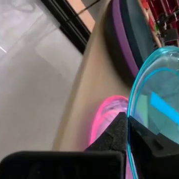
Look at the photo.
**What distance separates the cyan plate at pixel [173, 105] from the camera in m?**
0.162m.

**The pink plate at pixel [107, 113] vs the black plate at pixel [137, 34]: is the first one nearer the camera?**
Yes.

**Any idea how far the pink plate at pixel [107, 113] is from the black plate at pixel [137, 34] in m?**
0.125m.

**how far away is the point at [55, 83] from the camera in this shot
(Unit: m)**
0.342m.

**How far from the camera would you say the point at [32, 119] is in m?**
0.282m.

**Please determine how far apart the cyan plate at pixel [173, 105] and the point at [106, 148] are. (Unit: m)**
0.131m.

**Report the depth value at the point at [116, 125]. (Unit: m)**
0.081m.

